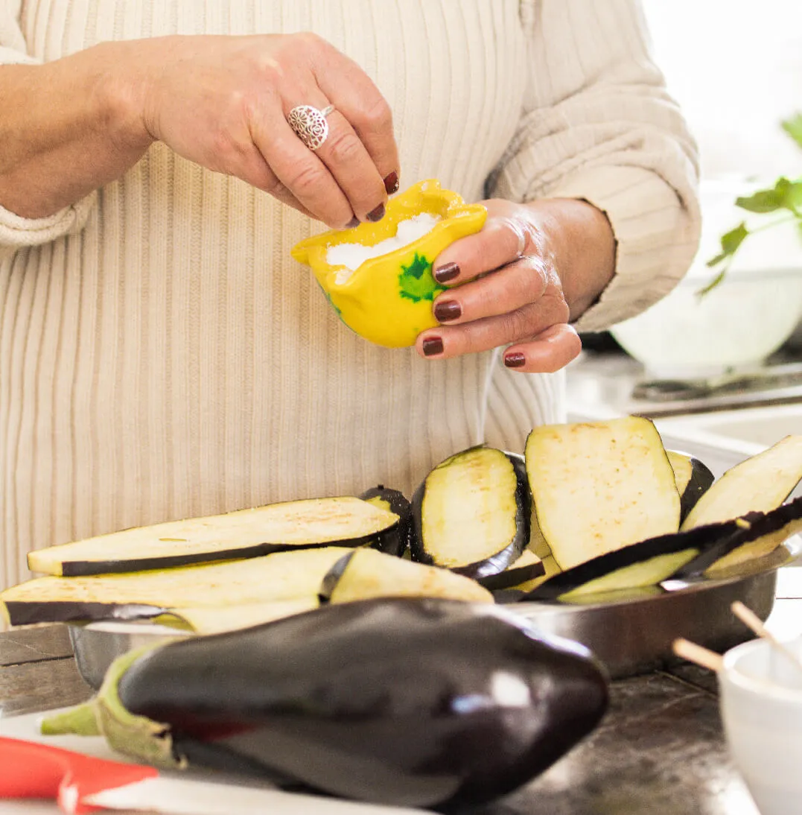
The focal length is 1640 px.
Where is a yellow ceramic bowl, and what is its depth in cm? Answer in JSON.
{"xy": [395, 272], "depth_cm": 84.7}
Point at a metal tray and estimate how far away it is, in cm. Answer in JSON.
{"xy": [587, 623], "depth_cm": 72.0}
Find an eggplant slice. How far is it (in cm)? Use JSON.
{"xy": [226, 538], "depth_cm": 79.9}
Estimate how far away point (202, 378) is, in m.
1.053
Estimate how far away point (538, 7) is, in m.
1.149
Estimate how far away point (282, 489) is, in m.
1.081
